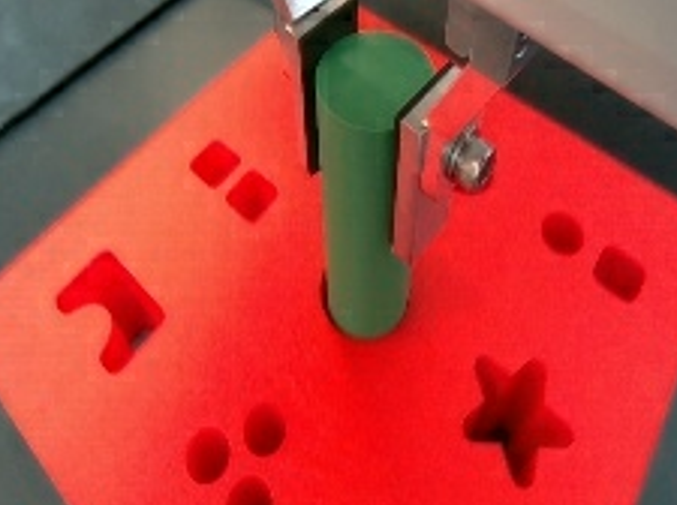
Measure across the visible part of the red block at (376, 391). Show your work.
Actual size ≈ 24.5 cm
Edge pixels: (9, 269), (643, 480)
Size in pixels = √((643 − 9)² + (480 − 269)²) = 668 px
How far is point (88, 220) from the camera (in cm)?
20.2
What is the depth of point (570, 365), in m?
0.171
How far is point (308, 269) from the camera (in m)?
0.190
